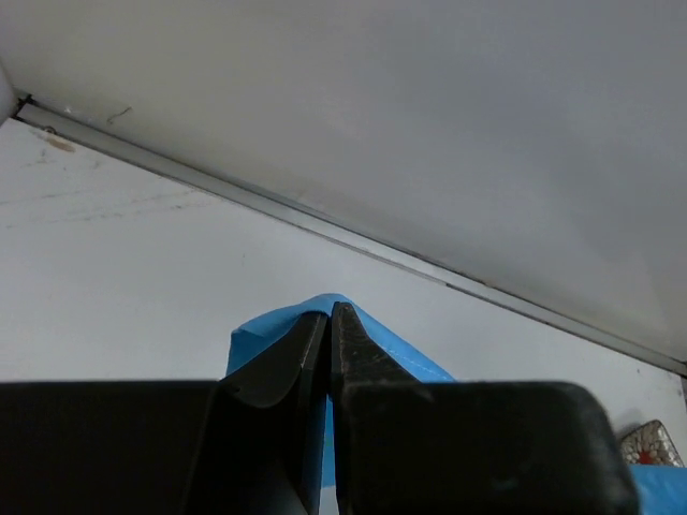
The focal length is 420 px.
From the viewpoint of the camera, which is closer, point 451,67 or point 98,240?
point 451,67

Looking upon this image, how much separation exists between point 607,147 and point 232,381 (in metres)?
0.44

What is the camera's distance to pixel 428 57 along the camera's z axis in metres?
0.35

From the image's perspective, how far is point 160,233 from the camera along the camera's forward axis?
48.4 cm

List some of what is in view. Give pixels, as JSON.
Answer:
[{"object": "mat", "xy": [397, 349]}]

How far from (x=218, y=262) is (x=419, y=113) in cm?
28.0

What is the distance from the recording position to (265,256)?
525 mm

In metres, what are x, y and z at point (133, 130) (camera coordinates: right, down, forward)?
(-0.257, -0.161, 0.503)

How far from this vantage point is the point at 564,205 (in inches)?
18.95

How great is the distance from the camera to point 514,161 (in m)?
0.44

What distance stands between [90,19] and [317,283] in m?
0.35

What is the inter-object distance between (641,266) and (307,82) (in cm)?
49.2

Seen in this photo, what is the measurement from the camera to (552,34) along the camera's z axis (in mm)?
319

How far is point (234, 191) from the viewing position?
54.3 centimetres

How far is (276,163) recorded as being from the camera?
0.51 m

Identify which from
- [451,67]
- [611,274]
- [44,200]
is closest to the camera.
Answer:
[451,67]

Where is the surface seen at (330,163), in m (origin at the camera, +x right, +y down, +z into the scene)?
(-0.019, -0.117, 0.493)

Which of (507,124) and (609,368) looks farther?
(609,368)
